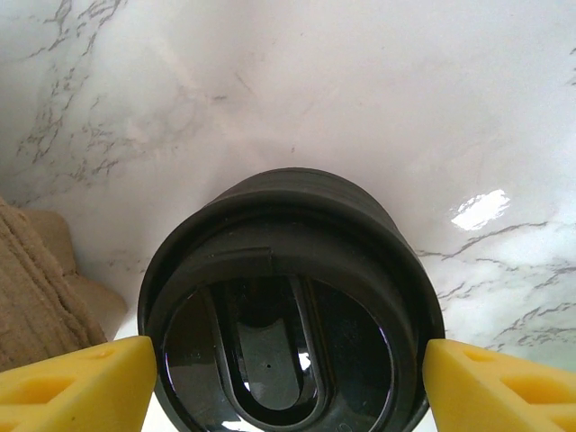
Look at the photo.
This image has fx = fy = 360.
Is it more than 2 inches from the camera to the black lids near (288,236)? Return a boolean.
True
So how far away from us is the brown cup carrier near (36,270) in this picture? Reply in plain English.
About 4.3 inches.
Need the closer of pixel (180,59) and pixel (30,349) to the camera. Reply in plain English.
pixel (30,349)
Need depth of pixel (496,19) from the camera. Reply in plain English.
Roughly 4.5 inches from the viewpoint.
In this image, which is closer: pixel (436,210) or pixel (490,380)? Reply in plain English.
Pixel (490,380) is nearer.
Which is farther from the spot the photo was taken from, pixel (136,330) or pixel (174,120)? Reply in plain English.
Pixel (136,330), it's more distant.
